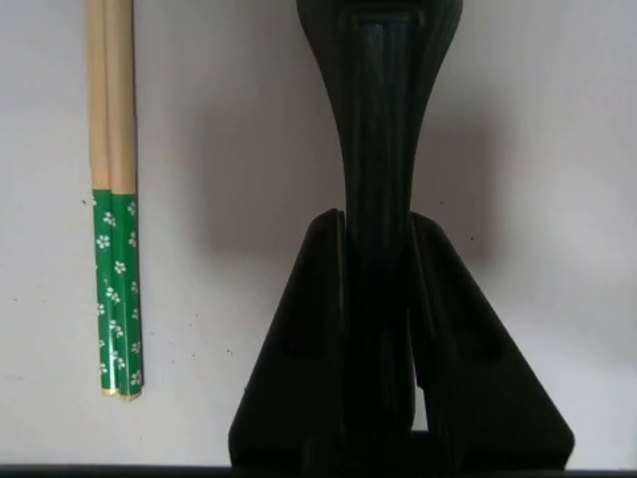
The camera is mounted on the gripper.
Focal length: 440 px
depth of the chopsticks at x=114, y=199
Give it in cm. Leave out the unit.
14.5
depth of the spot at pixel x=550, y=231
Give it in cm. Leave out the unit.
14.6
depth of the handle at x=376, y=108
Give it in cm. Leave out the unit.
9.2
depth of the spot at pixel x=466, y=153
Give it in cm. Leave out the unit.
14.2
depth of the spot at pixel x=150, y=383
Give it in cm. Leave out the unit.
16.5
